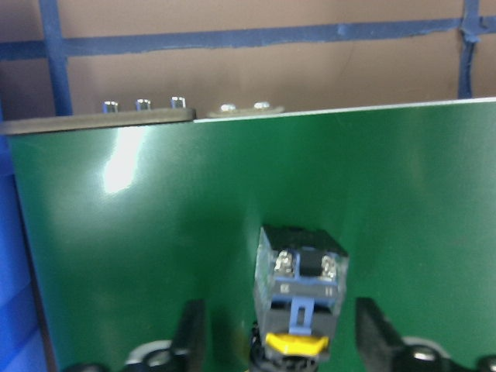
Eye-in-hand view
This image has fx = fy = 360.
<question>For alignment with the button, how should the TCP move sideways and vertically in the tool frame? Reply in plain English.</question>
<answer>The sideways and vertical offset from the gripper's axis to the button is 1 cm to the right and 2 cm up.</answer>
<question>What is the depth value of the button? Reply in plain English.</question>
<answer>The button sits 14 cm from the camera.</answer>
